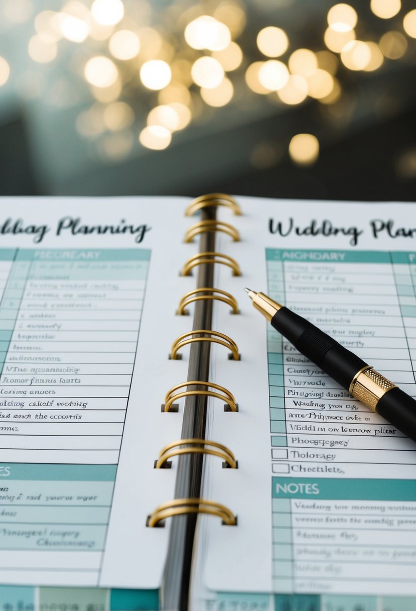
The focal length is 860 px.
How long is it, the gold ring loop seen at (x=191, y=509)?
about 2.4 cm

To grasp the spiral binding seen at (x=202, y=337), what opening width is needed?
about 2.4 cm

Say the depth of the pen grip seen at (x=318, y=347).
about 30.1 cm

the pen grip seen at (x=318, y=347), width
about 1.0 cm

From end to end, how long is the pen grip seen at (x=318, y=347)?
about 3.5 cm

